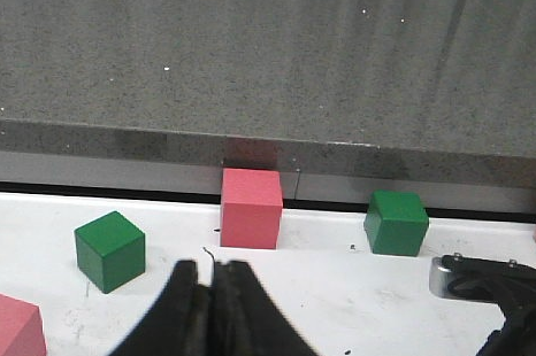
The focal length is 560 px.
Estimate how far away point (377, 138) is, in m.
0.608
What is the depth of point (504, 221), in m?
0.664
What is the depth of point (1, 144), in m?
0.608
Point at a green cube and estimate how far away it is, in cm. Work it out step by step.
Location: (110, 245)
Endpoints: (95, 219), (127, 282)
Span in pixels = sqrt((127 - 95)^2 + (282 - 219)^2) = 71 px
Physical span ≈ 6.6 cm
Depth = focal length * physical span / span in pixels = 560 * 6.6 / 71 = 52.1 cm
